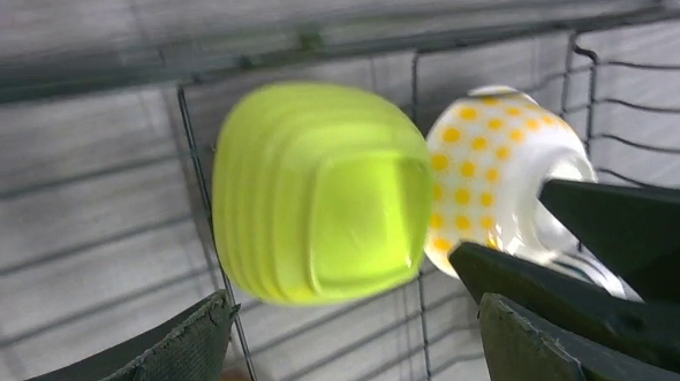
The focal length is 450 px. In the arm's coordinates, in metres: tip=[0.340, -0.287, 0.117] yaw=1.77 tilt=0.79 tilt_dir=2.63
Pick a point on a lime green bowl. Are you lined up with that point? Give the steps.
Lime green bowl: at (324, 175)
Where the gripper would land, going straight down: (310, 267)
Offset right in the image ≈ 0.005 m
Offset up in the image ≈ 0.036 m
Image right, in the arm's axes = (cos(yaw), sin(yaw)) = (cos(1.77), sin(1.77)) = (-0.198, 0.980)
Image up, in the arm's axes = (-sin(yaw), cos(yaw)) = (-0.980, -0.198)
Move = offset right · image right + offset up · image up = 0.005 · (-0.198, 0.980) + 0.036 · (-0.980, -0.198) = (-0.036, -0.002) m
Target = tip + move = (0.340, -0.287) + (-0.036, -0.002) = (0.304, -0.289) m
Length of the move = √((-0.036)² + (-0.002)²) = 0.036 m
Lined up (within 0.02 m)? 0.036 ≥ 0.02, so no
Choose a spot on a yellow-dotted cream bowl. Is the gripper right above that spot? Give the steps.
Yellow-dotted cream bowl: at (496, 144)
Where the gripper would land, going straight down: (310, 267)
Offset right in the image ≈ 0.112 m
Offset up in the image ≈ 0.041 m
Image right, in the arm's axes = (cos(yaw), sin(yaw)) = (cos(1.77), sin(1.77)) = (-0.198, 0.980)
Image up, in the arm's axes = (-sin(yaw), cos(yaw)) = (-0.980, -0.198)
Move = offset right · image right + offset up · image up = 0.112 · (-0.198, 0.980) + 0.041 · (-0.980, -0.198) = (-0.062, 0.102) m
Target = tip + move = (0.340, -0.287) + (-0.062, 0.102) = (0.278, -0.185) m
Length of the move = √((-0.062)² + 0.102²) = 0.119 m
Lined up (within 0.02 m)? 0.119 ≥ 0.02, so no
